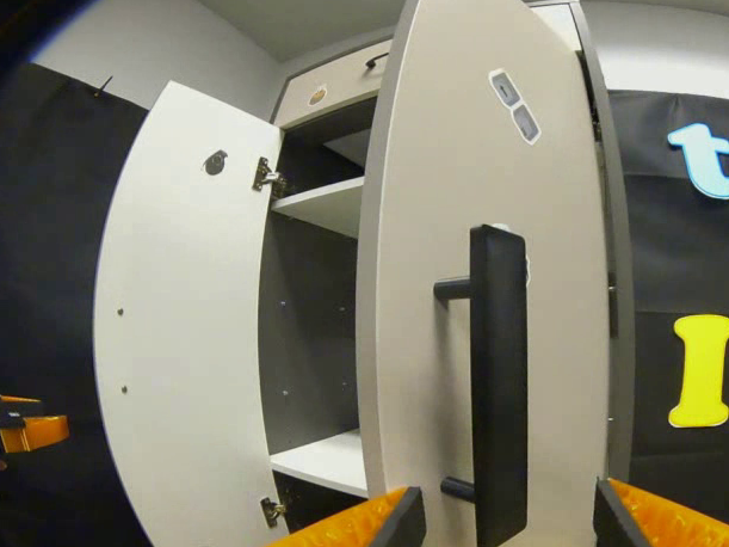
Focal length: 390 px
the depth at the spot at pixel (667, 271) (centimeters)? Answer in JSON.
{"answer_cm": 65.5}
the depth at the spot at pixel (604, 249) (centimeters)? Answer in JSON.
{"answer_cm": 27.9}
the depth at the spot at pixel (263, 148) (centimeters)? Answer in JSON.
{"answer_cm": 59.3}
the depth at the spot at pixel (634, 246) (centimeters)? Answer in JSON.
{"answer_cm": 71.2}
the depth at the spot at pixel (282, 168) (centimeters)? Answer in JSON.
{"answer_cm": 62.9}
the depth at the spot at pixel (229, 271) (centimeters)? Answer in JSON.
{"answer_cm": 53.8}
